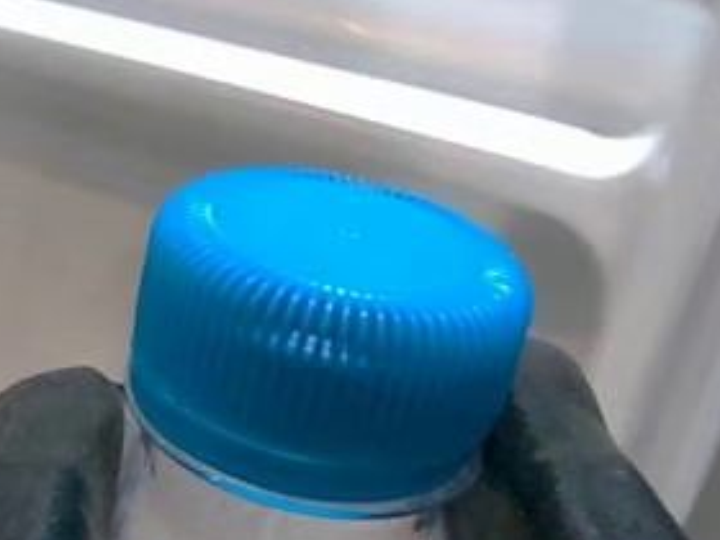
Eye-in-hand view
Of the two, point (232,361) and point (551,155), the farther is point (551,155).
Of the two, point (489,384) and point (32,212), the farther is point (32,212).
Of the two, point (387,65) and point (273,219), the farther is point (387,65).
